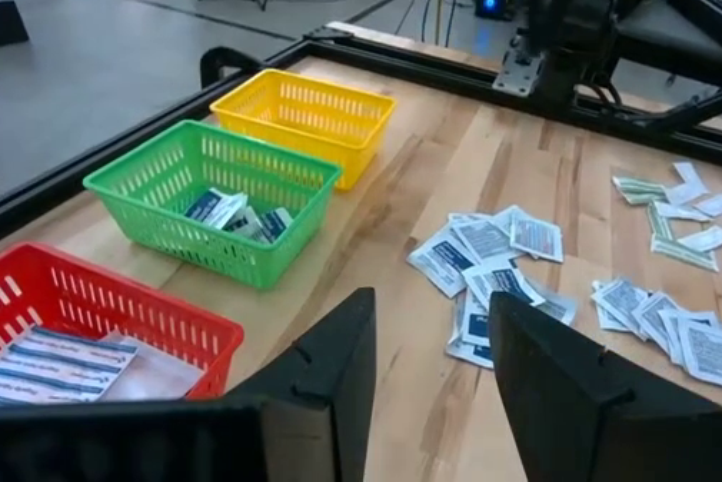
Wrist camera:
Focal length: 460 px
The gap from the gripper tips to the red basket at pixel (35, 286) is around 27.8 cm.
To be in line with the green basket at pixel (196, 158), the fingertips should slide 18.7 cm to the left.
Measured along the approach axis, the fingertips are short of the green basket at pixel (196, 158) by 30.7 cm.
